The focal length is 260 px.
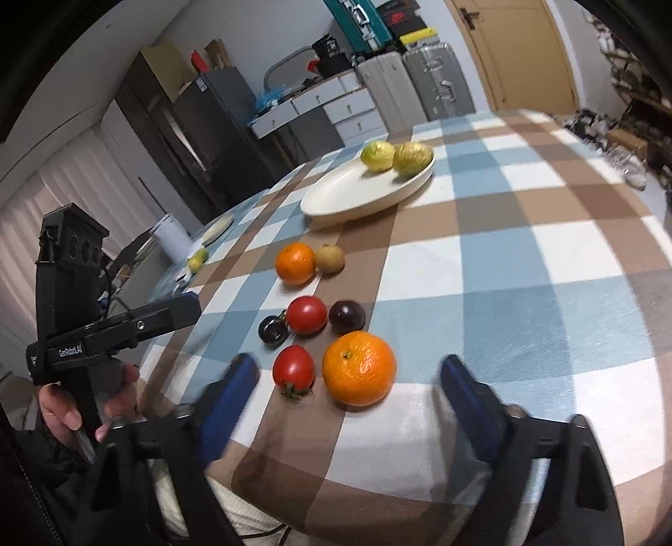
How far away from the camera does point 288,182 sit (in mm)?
601

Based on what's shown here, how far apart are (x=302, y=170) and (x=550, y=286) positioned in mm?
643

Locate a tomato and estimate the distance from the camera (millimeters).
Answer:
[294, 370], 155 millimeters

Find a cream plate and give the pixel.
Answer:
(336, 198)

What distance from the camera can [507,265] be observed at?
0.162 metres

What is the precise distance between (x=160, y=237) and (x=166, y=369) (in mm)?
996

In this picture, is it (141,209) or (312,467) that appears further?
(141,209)

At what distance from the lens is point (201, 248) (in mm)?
880

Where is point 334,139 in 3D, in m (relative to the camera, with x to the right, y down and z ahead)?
(-0.130, -1.432, 2.141)

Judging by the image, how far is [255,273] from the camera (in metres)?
0.324

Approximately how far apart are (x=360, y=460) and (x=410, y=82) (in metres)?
1.925

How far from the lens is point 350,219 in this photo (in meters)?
0.286

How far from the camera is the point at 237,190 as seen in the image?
2300mm

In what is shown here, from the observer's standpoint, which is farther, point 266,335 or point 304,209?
point 304,209

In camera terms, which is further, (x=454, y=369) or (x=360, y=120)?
(x=360, y=120)

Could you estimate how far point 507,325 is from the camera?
0.134m

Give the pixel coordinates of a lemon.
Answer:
(198, 261)

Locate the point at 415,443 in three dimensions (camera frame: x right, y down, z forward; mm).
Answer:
(35, 80, 115)

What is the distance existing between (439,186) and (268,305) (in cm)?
23.5

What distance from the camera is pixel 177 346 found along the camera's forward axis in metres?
0.299
